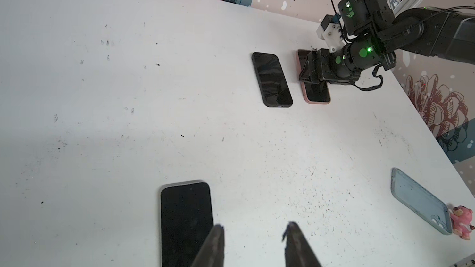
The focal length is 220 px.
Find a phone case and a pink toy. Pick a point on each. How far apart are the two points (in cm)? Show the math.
Phone case: at (408, 191), depth: about 49.8 cm
Pink toy: at (462, 216), depth: about 48.4 cm
Offset in the image plane: about 12.1 cm
Depth offset = 49.8 - 48.4 = 1.4 cm
Total distance = sqrt(offset in the image plane^2 + depth offset^2) = sqrt(12.1^2 + 1.4^2) = 12.2 cm
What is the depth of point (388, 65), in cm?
37.9
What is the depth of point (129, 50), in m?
0.423
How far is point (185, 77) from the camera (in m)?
0.438
